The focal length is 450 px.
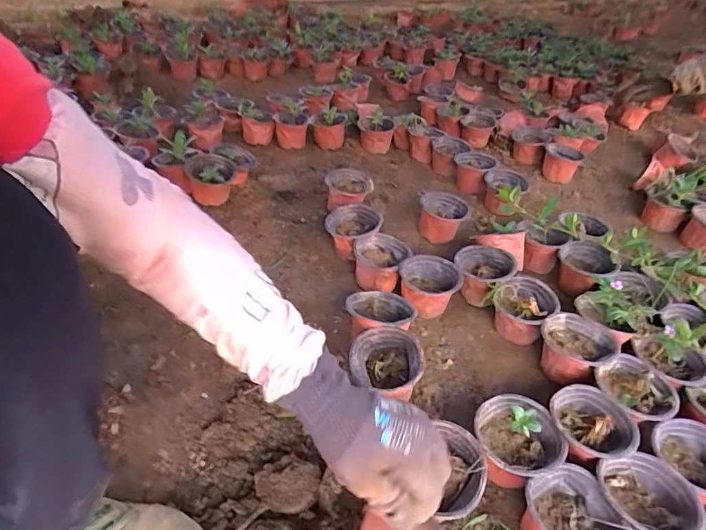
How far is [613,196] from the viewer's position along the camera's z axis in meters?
1.14

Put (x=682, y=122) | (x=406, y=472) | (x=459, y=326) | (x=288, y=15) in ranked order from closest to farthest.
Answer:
(x=406, y=472)
(x=459, y=326)
(x=682, y=122)
(x=288, y=15)

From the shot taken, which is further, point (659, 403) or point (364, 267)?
point (364, 267)

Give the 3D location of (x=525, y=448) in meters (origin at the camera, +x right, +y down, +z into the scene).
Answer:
(0.203, 0.217, 0.538)

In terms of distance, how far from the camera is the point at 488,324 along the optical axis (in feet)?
2.44

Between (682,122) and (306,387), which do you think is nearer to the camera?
(306,387)

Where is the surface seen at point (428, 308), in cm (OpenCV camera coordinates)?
(12.0, 7.0, 72.3)

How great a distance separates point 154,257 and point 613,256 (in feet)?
2.49

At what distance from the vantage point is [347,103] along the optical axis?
55.21 inches

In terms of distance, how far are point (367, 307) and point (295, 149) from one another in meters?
0.64

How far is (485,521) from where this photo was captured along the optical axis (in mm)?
506

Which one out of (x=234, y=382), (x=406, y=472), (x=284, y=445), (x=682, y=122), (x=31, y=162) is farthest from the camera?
(x=682, y=122)

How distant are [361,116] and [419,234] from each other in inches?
19.20

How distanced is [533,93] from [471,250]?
116.3 centimetres

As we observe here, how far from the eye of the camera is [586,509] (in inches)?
19.11

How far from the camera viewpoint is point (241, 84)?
5.412 feet

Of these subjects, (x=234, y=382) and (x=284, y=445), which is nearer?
(x=284, y=445)

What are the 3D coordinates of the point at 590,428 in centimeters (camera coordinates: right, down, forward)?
(28.8, 19.9, 55.4)

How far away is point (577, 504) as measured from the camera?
0.49 meters

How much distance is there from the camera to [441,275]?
77.2 cm

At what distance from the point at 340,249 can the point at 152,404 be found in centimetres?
39.4

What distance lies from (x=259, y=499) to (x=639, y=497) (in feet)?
1.35

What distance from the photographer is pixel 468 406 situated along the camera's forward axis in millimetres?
627
